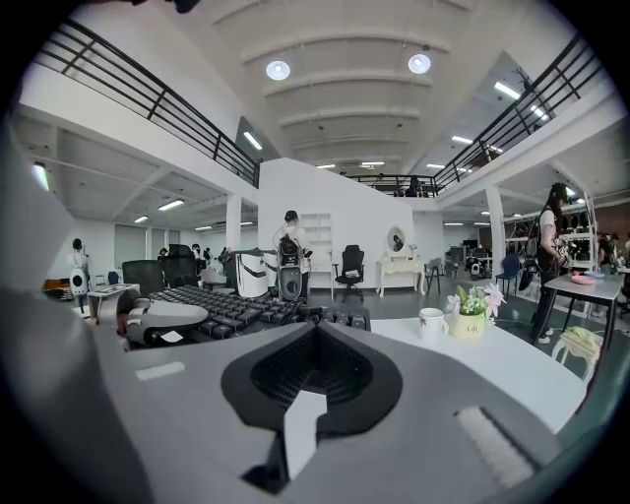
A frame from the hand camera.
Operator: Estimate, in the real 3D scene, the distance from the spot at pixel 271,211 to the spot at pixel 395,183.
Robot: Roughly 4.42 metres.
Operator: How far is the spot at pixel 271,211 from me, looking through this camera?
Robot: Maybe 3.75 metres.
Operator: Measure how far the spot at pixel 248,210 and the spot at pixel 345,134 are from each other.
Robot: Somewhere around 5.01 metres.
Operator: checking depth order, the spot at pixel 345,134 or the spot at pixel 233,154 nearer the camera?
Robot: That's the spot at pixel 233,154.
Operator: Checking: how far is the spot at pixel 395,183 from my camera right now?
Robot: 4.79 metres, roughly.
